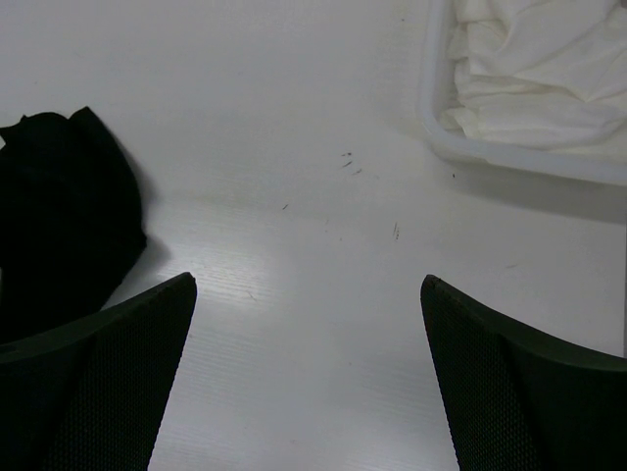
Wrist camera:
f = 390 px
Operator: how far away is the surface at x=549, y=234 from the camera in this shot
Use centimeters.
Robot: 39.1 cm
Operator: how far away is the surface at x=243, y=396 from the camera in this shot
Use centimeters.
Robot: 36.9 cm
Operator: how far away is the surface at x=338, y=198 from the camera in this shot
Use centimeters.
Robot: 40.4 cm
Operator: how far away is the surface at x=584, y=40 from the camera in this shot
Use centimeters.
Robot: 36.5 cm
Operator: how far away is the surface at x=554, y=17 from the camera in this shot
Use centimeters.
Robot: 35.2 cm
Operator: how far away is the surface at x=270, y=167 from the camera in this shot
Use centimeters.
Robot: 41.3 cm
Operator: I'm checking: the surface at x=543, y=54 further than 80 cm from the camera?
Robot: Nope
Operator: What is the true 3D distance from the surface at x=554, y=17 to the surface at x=543, y=54? Use centimeters.
Robot: 3.5 cm
